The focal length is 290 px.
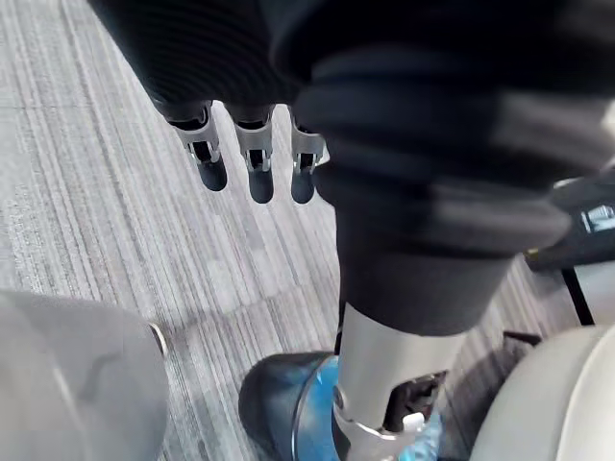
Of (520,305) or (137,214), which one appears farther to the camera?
(520,305)

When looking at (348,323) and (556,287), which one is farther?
(556,287)

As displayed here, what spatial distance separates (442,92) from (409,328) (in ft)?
0.163

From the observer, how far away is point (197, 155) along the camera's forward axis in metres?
0.149

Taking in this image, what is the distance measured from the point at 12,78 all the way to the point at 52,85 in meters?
0.053

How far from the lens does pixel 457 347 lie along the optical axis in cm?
7.8

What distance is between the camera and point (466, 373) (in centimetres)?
82.8

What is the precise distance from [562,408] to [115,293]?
78.3 cm

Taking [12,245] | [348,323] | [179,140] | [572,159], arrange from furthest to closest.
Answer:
[179,140] → [12,245] → [348,323] → [572,159]

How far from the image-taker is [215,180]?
6.59 inches

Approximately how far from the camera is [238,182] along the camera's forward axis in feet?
1.992

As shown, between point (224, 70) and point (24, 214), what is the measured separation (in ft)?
1.765

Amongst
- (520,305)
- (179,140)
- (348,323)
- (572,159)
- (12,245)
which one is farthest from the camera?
(520,305)

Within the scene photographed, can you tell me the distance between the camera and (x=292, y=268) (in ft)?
2.045

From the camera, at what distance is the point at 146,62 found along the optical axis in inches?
2.79

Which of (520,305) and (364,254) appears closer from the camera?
(364,254)

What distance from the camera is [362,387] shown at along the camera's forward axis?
3.23 inches

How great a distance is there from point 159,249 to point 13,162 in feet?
0.782

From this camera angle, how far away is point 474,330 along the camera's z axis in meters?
0.891

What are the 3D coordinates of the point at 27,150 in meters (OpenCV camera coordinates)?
(-0.444, -0.138, 0.445)

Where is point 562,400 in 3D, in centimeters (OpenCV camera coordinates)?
(45.1, 29.2, 52.5)

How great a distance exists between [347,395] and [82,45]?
727 millimetres

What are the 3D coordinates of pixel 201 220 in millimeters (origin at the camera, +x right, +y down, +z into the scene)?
(-215, -36, 549)
